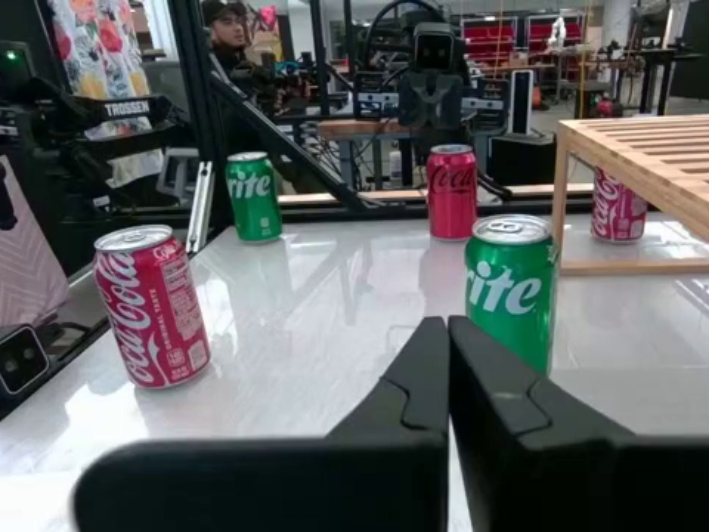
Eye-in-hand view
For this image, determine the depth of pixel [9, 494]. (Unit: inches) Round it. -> 12in
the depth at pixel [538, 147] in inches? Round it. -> 106in
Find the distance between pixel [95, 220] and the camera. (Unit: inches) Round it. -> 33in
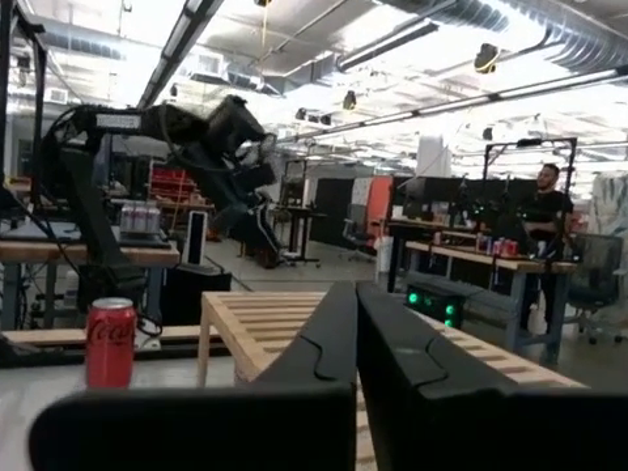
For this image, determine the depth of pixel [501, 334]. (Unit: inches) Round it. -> 139in
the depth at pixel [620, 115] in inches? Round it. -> 188in
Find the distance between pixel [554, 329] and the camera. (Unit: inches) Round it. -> 140in
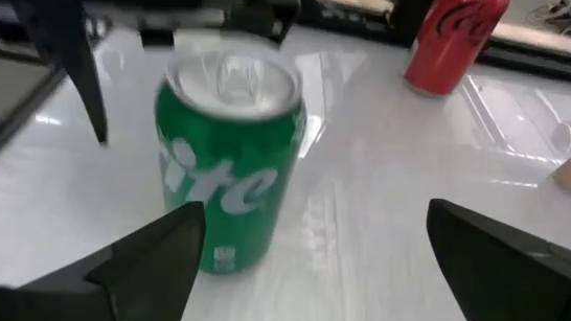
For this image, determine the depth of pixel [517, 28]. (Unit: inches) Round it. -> 23in
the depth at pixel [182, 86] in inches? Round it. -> 5in
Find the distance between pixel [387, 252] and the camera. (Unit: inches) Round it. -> 9in
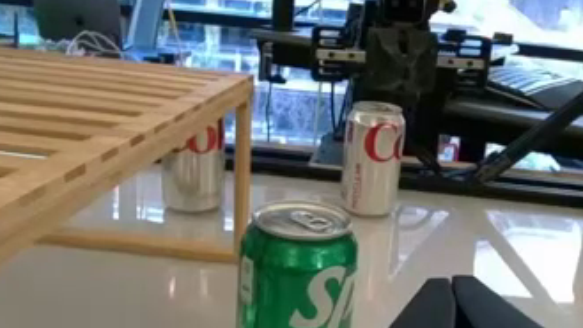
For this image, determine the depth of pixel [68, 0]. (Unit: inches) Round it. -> 100in
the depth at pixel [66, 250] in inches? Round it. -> 21in
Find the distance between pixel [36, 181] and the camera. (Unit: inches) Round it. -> 9in
